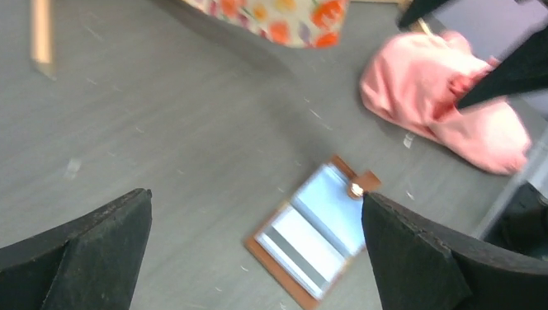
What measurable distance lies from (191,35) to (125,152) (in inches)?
7.70

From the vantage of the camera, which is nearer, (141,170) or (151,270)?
(151,270)

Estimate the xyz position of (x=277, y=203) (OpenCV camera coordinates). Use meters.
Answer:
(0.004, 0.057, 0.423)

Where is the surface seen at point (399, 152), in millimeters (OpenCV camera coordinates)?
(177, -3, 511)

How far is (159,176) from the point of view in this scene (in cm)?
39.3

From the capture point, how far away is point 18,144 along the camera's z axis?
14.20 inches

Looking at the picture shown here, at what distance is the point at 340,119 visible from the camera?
503 millimetres

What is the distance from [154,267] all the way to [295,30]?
304 mm

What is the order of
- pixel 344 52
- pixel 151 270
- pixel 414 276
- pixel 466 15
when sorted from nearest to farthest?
pixel 414 276
pixel 151 270
pixel 344 52
pixel 466 15

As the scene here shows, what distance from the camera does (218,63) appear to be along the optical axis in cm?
48.0

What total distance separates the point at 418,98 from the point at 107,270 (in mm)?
463

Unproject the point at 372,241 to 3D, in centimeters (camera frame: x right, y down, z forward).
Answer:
(3.7, 3.3, 13.5)

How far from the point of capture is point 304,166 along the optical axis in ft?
1.49

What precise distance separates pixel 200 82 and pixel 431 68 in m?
0.31

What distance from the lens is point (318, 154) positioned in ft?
1.54

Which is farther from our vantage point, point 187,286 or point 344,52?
point 344,52

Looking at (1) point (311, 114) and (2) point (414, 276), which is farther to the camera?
(1) point (311, 114)

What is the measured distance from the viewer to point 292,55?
527 mm

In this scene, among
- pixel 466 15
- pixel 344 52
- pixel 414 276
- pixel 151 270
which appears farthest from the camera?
pixel 466 15

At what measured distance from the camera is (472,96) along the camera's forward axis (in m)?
0.24

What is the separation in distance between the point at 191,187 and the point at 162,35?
218 millimetres

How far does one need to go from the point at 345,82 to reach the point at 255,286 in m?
0.32

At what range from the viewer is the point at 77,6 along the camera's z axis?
0.45m
